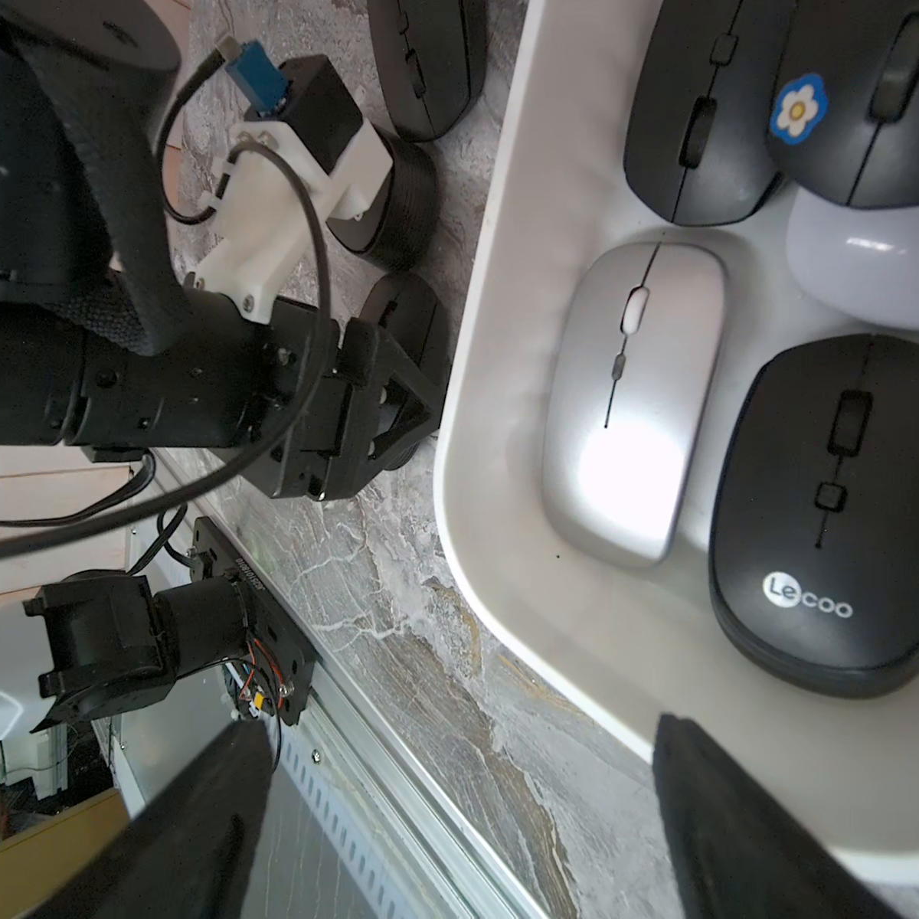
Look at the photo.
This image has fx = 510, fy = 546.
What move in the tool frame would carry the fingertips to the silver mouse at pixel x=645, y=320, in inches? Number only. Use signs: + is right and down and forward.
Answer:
(2.3, -1.9, 4.3)
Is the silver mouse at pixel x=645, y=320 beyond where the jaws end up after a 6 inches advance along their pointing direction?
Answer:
no
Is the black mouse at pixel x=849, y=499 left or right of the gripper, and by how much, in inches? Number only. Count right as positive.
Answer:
3.9
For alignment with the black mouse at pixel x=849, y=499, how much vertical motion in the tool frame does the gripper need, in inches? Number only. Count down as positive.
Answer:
-0.7
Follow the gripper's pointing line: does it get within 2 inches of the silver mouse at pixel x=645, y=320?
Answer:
no
